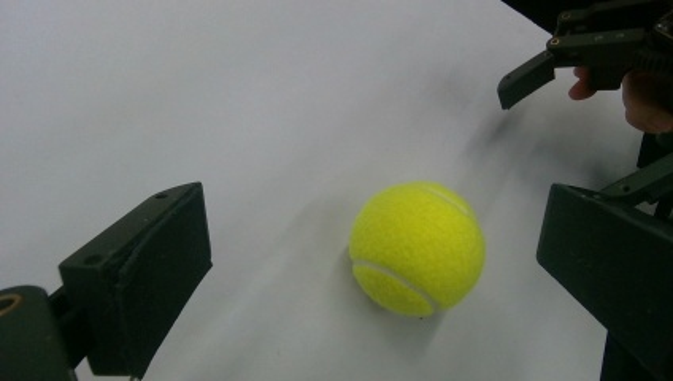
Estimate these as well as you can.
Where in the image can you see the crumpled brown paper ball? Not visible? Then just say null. null
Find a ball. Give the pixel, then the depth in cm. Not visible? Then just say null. <416, 246>, 14 cm
